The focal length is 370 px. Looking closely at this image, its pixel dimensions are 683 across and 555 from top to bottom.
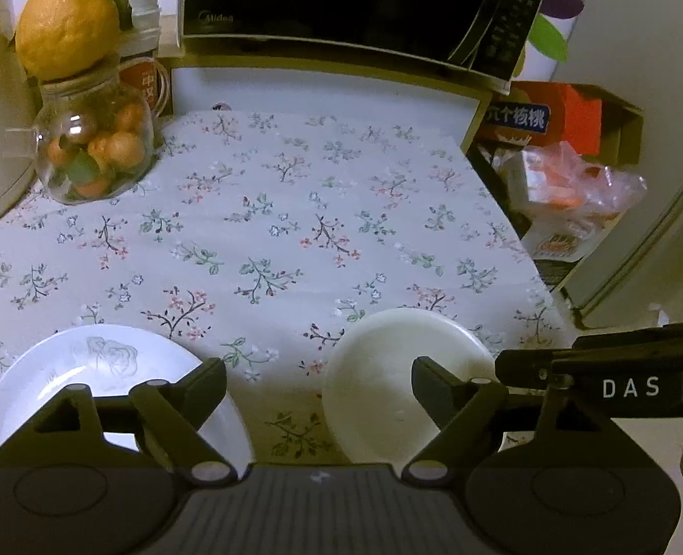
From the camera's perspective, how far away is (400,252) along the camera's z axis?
350 mm

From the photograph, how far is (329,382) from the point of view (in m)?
0.192

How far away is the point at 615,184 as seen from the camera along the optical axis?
478 mm

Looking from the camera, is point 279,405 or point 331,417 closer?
point 331,417

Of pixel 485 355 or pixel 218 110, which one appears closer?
pixel 485 355

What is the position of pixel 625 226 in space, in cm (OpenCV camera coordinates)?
(64.2, -11.4, 64.0)

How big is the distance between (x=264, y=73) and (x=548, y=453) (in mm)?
507

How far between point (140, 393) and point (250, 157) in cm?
35.4

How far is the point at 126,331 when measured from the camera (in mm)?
187

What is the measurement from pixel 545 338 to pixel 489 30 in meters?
0.391

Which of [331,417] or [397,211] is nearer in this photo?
[331,417]

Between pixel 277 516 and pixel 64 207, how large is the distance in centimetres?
36.7

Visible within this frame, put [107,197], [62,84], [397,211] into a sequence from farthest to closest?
[397,211], [107,197], [62,84]

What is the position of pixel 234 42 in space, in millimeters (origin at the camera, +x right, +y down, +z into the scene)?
(-147, -335, 429)

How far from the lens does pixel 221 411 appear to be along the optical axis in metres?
0.174

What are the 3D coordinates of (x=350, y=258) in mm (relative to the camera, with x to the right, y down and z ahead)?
(8, -17, 328)

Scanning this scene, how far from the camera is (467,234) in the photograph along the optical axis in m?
0.390

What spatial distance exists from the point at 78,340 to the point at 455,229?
0.367m

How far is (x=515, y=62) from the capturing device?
1.393ft

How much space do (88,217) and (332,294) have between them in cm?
24.0

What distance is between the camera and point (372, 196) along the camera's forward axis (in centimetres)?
39.0

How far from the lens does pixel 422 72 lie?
48.8 centimetres

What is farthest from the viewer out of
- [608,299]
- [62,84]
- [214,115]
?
[608,299]
